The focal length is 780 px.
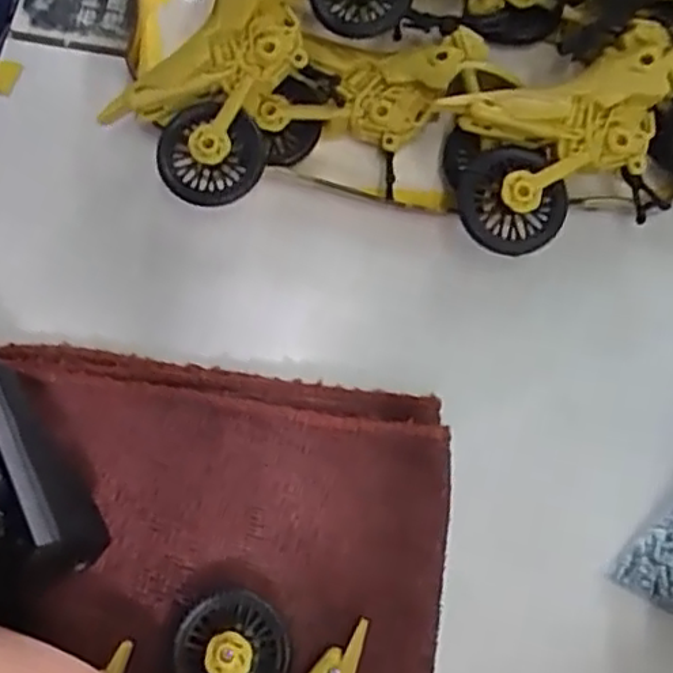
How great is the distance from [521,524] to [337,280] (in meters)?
0.109

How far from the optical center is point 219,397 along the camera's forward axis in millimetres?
272

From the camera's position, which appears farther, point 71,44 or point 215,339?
point 71,44

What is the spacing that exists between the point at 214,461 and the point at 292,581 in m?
0.048

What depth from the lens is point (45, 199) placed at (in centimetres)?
29.4

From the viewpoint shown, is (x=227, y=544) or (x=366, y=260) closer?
(x=227, y=544)

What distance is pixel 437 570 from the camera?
262mm

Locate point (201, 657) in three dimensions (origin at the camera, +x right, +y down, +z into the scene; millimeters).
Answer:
(-42, 101, 245)

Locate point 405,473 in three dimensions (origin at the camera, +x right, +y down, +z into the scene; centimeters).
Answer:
(2.3, 4.7, 26.7)

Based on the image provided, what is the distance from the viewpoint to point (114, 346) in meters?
0.281

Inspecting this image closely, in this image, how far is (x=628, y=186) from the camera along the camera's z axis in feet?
0.948

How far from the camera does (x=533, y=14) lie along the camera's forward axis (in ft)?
1.018

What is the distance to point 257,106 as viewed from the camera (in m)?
0.285

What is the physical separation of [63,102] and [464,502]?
0.220 meters

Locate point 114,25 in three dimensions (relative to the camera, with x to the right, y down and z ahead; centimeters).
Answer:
(-9.1, -12.7, 31.4)

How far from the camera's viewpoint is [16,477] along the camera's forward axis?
0.742ft

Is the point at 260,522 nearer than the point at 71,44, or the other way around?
the point at 260,522

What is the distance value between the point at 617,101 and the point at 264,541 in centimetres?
19.7

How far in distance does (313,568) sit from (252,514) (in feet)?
0.090

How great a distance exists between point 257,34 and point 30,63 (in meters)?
0.104

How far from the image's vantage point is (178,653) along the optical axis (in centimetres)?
24.7
